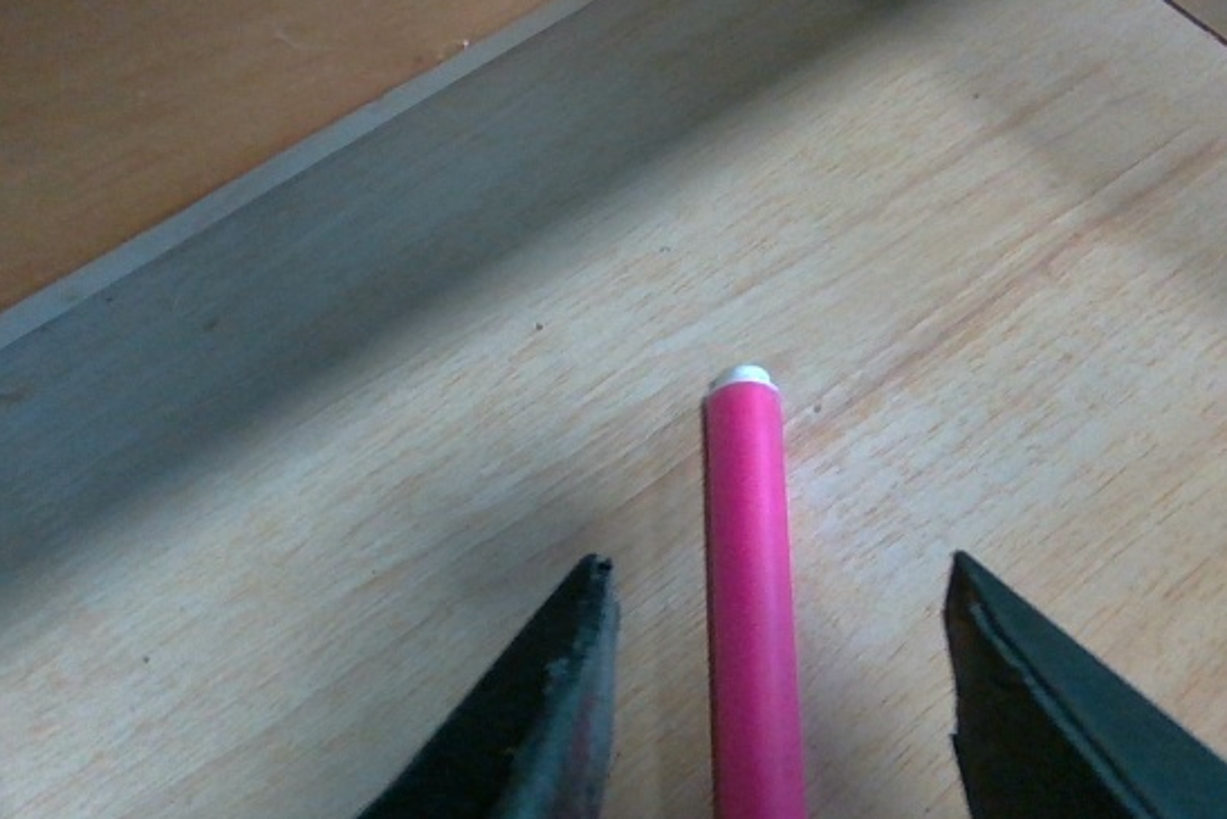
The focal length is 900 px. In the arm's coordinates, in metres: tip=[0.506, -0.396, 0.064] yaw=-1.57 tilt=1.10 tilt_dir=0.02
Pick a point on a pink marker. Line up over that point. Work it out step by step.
Pink marker: pixel (752, 595)
Where the gripper would land: (741, 740)
Offset right in the picture ≈ 0.003 m
Offset up in the picture ≈ 0.027 m
Picture right, in the arm's axes = (cos(yaw), sin(yaw)) = (cos(-1.57), sin(-1.57)) = (0.001, -1.000)
Picture up, in the arm's axes = (-sin(yaw), cos(yaw)) = (1.000, 0.001)
Move = offset right * picture right + offset up * picture up = 0.003 * (0.001, -1.000) + 0.027 * (1.000, 0.001) = (0.027, -0.003) m
Goal = tip + move = (0.506, -0.396) + (0.027, -0.003) = (0.533, -0.399) m
Distance to move = sqrt(0.027^2 + (-0.003)^2) = 0.027 m
Already lined up (within 0.02 m)? 0.027 >= 0.02, so no
